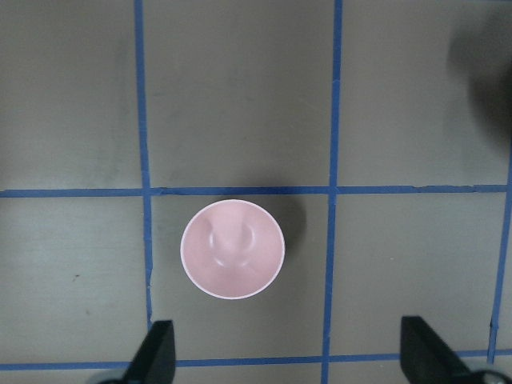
Width of the bowl at (232, 240) please.
A. 42 inches
B. 10 inches
C. 20 inches
D. 5 inches
Answer: D.
